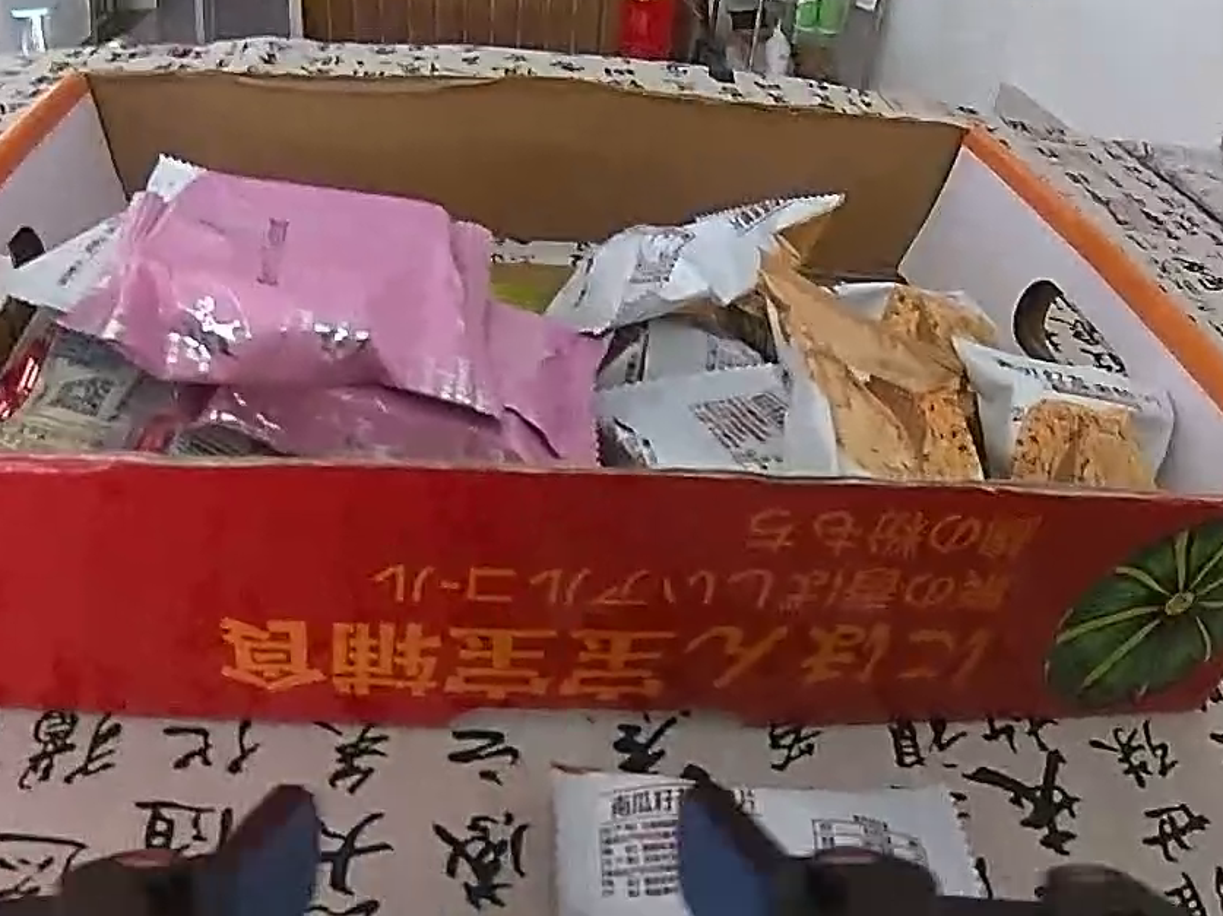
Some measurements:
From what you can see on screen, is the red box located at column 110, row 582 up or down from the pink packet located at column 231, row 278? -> down
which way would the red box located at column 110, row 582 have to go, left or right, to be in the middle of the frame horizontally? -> right
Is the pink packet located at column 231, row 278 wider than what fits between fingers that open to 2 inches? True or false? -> true
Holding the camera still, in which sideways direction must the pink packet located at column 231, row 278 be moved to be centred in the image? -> right
